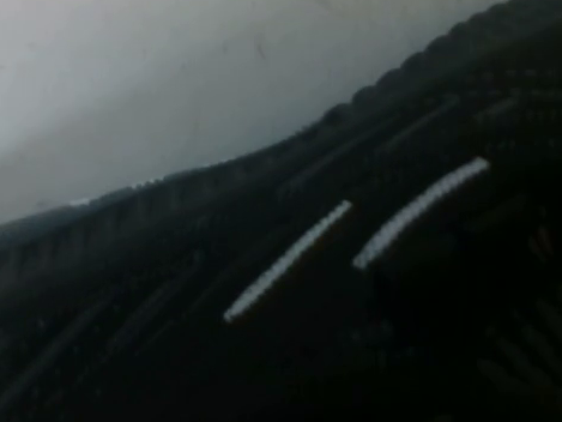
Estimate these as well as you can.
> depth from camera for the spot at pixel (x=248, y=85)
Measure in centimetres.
18.3 cm
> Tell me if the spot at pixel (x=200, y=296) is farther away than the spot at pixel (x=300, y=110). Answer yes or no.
No
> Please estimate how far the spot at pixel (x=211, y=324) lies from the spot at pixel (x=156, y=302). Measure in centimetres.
1.0 cm
